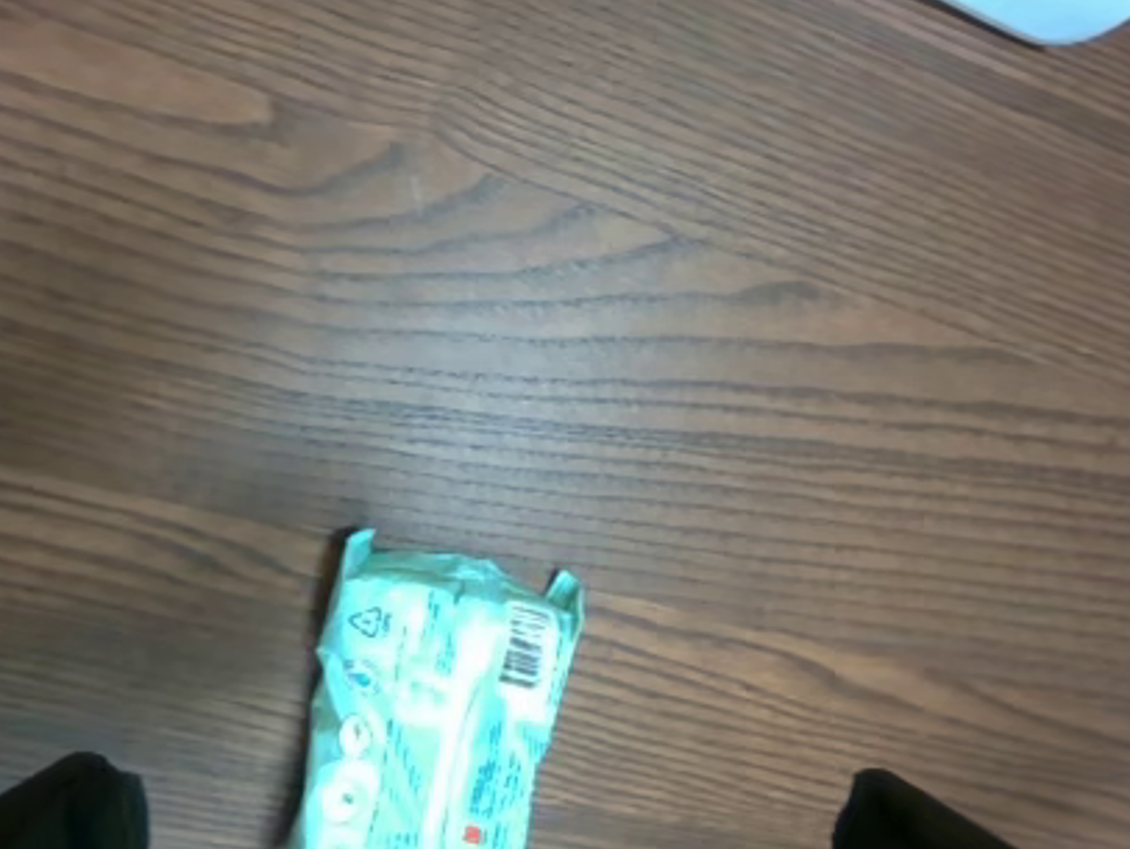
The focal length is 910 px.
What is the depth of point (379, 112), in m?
0.272
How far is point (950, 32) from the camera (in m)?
0.312
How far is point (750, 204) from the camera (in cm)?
30.1
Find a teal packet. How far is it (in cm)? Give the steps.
Position in the image: (443, 649)
Opposite edges: (312, 738), (533, 783)
Size in the image = sqrt((533 - 312)**2 + (783 - 738)**2) = 226 px
Real size ~ 6.7 cm
Distance from the camera = focal length * real size / size in the image = 910 * 6.7 / 226 = 27.0 cm
